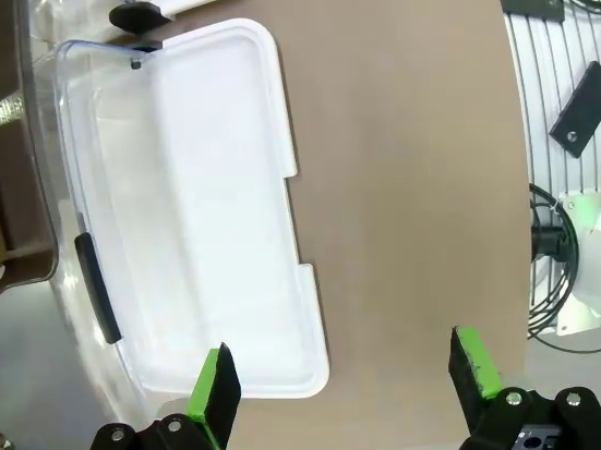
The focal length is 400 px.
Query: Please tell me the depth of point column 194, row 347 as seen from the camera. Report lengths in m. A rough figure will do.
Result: The camera is 0.51 meters from point column 194, row 347.
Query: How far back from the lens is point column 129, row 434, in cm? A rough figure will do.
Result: It's 10 centimeters away.
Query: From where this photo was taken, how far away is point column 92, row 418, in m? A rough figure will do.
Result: Roughly 1.81 meters from the viewpoint.
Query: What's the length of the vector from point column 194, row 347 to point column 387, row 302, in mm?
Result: My estimate is 264 millimeters.
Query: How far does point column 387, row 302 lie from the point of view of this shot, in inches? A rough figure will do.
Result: Point column 387, row 302 sits about 18 inches away.
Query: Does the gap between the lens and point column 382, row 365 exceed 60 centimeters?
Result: Nope.
